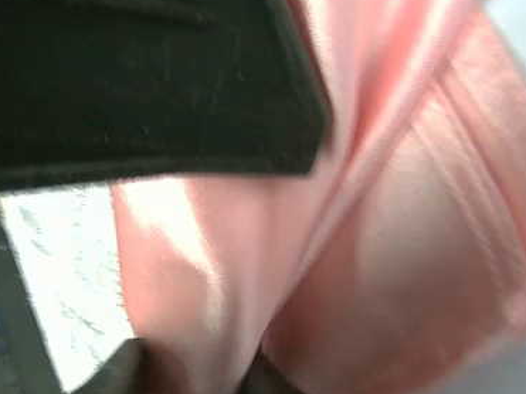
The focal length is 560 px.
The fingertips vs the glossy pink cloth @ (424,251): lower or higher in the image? The fingertips are lower in the image.
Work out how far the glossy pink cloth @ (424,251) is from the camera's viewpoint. Roughly 10.9 cm from the viewpoint.
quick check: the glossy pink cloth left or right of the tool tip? My answer: right.
